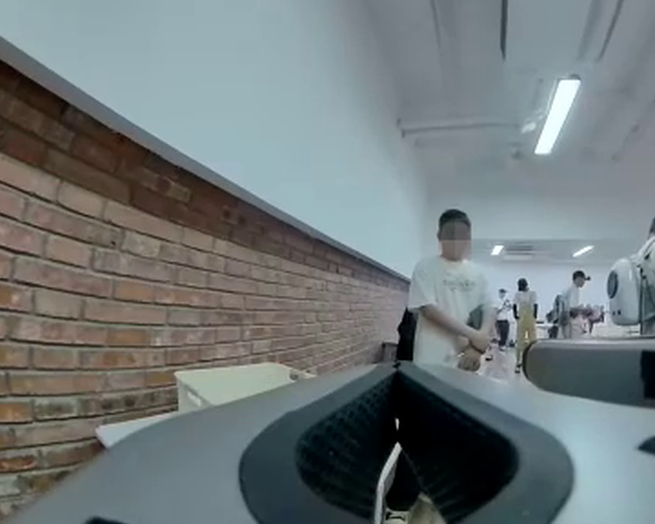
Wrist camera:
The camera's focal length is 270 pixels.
I need to know which of the basket near (233, 384) and the spot at (628, 217) is farther from the camera.
spot at (628, 217)
I need to know which of the spot at (579, 199) and the spot at (381, 150) is farther from the camera.
spot at (579, 199)
I need to know which of the spot at (408, 259) and the spot at (466, 37) is farther from the camera.
spot at (408, 259)
I need to know which of the spot at (628, 86) and the spot at (239, 373) is farther from the camera.
spot at (628, 86)
Distance of the basket near (233, 384) relative to the spot at (239, 373) (meters)? Number only.
0.04
In the actual world, the spot at (408, 259) is how far from the spot at (466, 37) (meters)? Number only.
2.12
What's the 3D distance the spot at (628, 217) to the spot at (628, 86) (meters)? Number only.
1.94
So how far is the spot at (381, 150) from the spot at (579, 199) (meters)? Number only.
3.04
